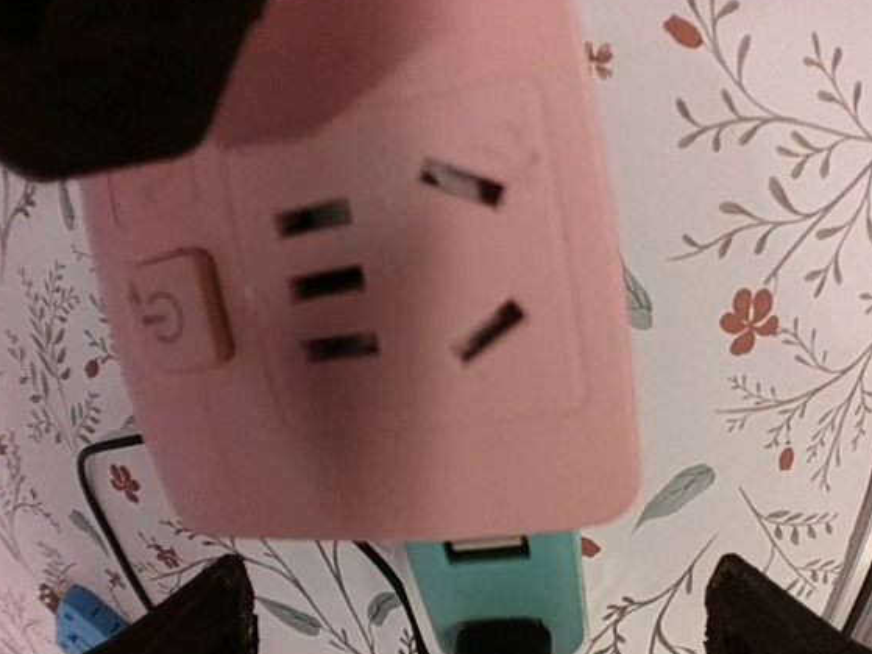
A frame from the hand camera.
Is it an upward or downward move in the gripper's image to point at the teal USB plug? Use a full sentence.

For the fingers to point right at the teal USB plug, the wrist-cam view says move up.

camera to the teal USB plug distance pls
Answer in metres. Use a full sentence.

From the lens, the teal USB plug is about 0.073 m away.

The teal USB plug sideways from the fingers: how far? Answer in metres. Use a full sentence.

The off-center distance of the teal USB plug from the gripper centerline is 0.003 m right.

